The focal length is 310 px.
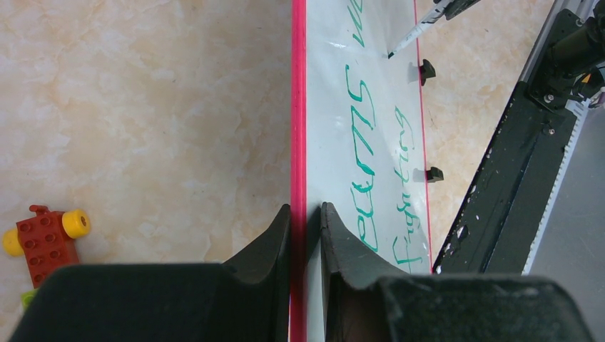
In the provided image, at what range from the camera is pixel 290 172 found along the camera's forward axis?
0.375 meters

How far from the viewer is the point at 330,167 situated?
15.8 centimetres

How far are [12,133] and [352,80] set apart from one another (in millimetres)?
353

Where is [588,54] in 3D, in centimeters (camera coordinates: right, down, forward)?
(41.1, -17.1, 44.7)

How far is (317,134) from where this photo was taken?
0.149 meters

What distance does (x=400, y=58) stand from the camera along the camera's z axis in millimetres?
327

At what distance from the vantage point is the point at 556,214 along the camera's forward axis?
1.484 ft

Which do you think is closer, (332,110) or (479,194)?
(332,110)

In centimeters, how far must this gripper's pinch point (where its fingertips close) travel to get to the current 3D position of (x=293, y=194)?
2.1

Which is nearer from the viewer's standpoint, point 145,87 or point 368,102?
point 368,102

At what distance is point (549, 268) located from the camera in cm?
43.2

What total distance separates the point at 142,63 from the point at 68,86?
0.080m

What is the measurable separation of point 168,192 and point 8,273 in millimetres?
160

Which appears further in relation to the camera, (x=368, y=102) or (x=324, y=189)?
(x=368, y=102)

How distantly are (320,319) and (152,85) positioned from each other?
0.333 meters

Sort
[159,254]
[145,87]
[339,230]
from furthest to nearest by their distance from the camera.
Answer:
[145,87] > [159,254] > [339,230]

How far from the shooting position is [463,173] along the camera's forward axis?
0.435 meters

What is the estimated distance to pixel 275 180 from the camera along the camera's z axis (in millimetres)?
369

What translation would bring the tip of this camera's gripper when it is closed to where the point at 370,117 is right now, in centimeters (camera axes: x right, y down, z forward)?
(4.5, -5.8, 7.3)

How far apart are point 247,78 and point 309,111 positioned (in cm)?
26.5

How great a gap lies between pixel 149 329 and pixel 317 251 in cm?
10.8

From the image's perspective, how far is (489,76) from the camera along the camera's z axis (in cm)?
47.6

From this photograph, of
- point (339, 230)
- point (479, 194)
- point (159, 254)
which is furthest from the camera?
point (479, 194)

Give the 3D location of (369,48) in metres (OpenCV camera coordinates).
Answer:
(0.048, -0.094, 0.236)

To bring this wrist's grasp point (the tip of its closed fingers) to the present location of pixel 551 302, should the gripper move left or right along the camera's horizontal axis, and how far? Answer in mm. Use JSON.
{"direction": "right", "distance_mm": 26}

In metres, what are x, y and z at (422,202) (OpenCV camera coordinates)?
(0.135, 0.037, 0.362)

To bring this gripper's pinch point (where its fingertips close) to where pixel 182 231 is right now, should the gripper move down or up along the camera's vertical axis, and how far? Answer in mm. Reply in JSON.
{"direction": "down", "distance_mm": 47}
